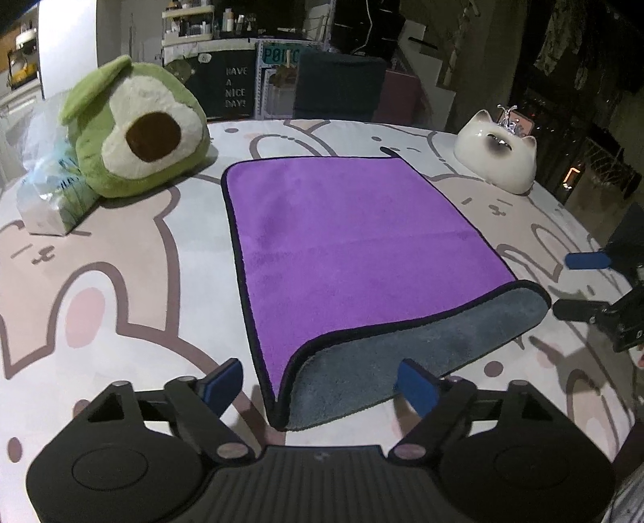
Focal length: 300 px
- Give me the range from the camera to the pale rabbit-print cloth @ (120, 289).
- Approx. 8.3 inches.
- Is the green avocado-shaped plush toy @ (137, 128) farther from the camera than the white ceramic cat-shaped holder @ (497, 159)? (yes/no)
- No.
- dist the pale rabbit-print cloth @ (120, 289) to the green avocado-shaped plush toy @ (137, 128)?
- Approx. 7.0 inches.
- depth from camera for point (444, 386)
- Approx. 4.1 inches.
